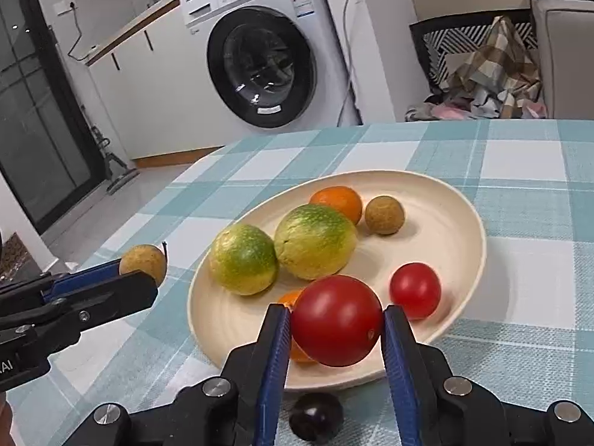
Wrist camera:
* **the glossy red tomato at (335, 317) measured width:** 3 centimeters.
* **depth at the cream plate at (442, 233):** 24 centimeters.
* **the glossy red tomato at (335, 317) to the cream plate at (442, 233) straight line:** 15 centimeters.
